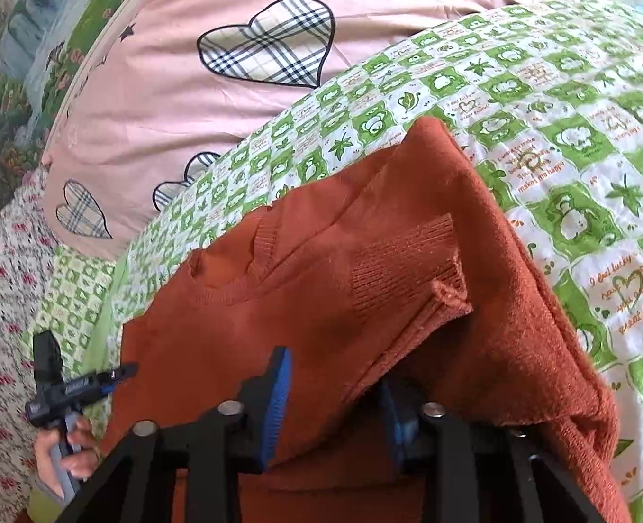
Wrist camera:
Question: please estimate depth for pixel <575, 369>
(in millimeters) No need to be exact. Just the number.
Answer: 56

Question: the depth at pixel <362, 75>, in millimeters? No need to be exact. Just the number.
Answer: 327

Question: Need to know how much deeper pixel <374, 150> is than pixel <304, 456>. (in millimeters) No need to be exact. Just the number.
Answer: 129

